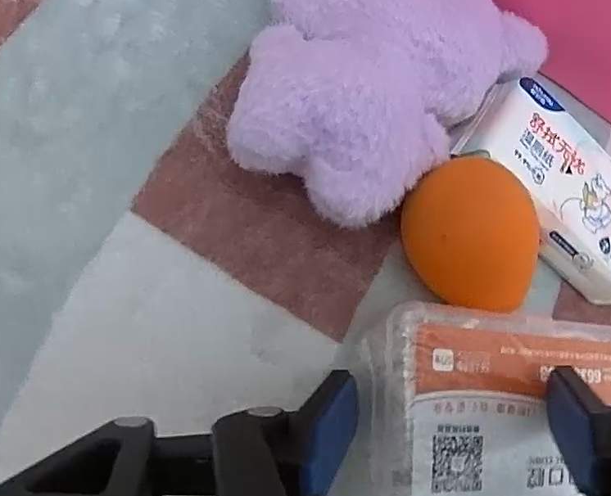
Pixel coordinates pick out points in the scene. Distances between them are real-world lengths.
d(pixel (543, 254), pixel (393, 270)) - 5.6cm.
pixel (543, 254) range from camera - 19.8cm.
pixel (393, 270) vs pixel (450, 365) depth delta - 4.1cm.
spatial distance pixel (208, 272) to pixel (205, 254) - 0.5cm.
